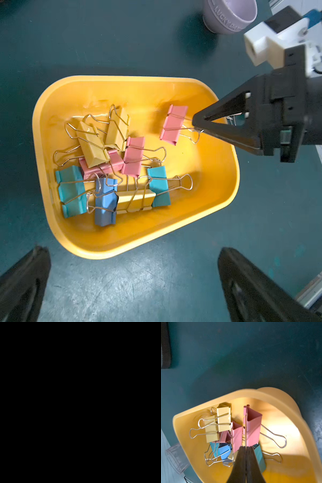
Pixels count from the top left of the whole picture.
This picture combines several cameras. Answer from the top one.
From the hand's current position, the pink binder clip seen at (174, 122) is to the right.
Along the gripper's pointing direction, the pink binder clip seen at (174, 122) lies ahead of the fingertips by 19.4 cm.
